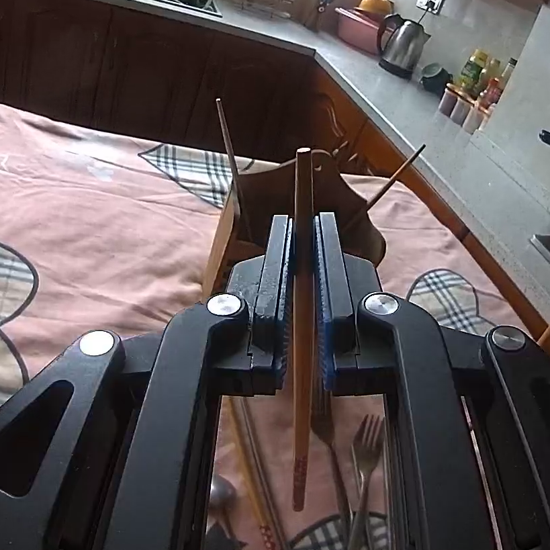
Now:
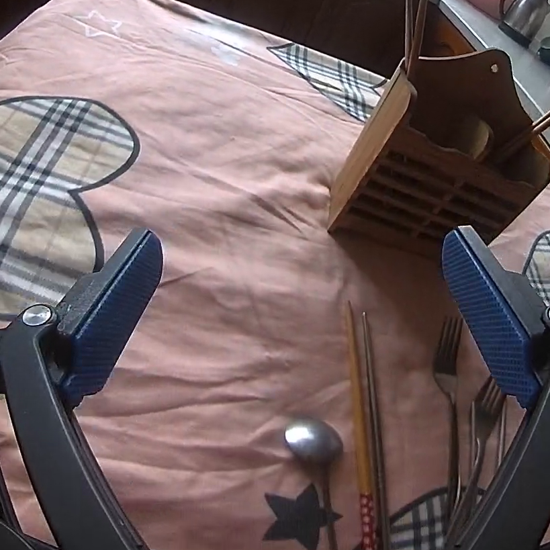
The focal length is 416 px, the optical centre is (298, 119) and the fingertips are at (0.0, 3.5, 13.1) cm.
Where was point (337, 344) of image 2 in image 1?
[219, 415]
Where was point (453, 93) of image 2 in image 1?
[283, 196]
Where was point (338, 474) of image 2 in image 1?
[236, 513]
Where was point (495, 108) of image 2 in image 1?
[326, 199]
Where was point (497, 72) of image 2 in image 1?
[322, 170]
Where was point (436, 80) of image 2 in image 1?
[265, 189]
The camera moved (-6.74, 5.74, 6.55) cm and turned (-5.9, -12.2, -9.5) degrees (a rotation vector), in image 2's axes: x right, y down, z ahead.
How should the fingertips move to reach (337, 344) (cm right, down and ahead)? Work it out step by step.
Same point in image 1: (219, 415)
Lens distortion: too large to triangulate
Depth ≈ 25.2 cm
Right of the camera ≈ 2.7 cm
Down from the camera ≈ 15.3 cm
From the fingertips = (right, down, depth) − fingertips = (2.7, 15.3, 25.2) − (0.0, 3.5, 13.1) = (2.7, 11.8, 12.1) cm
Would closing now pinch that exact spot? no
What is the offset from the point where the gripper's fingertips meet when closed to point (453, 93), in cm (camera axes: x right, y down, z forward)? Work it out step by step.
Same point in image 1: (283, 196)
Lens distortion: too large to triangulate
Depth ≈ 32.8 cm
Right of the camera ≈ 12.9 cm
Down from the camera ≈ -2.2 cm
From the fingertips = (right, down, depth) − fingertips = (12.9, -2.2, 32.8) − (0.0, 3.5, 13.1) = (12.9, -5.7, 19.7) cm
Would closing now pinch that exact spot? no
